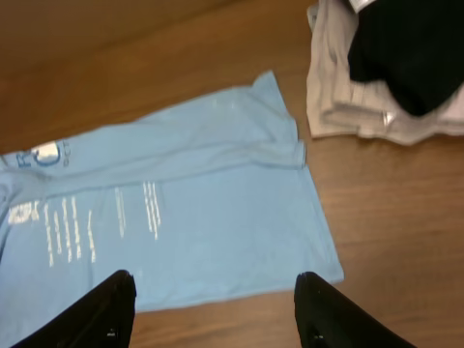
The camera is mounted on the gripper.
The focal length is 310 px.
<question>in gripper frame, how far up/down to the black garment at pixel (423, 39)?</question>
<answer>up: 2.5 in</answer>
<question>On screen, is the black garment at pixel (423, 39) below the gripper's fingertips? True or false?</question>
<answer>false</answer>
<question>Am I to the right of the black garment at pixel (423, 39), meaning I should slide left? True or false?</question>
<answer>false</answer>
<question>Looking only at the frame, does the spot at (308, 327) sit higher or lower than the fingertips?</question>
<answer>lower</answer>
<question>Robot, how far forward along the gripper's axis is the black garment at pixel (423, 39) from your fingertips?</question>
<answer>approximately 11.1 in</answer>
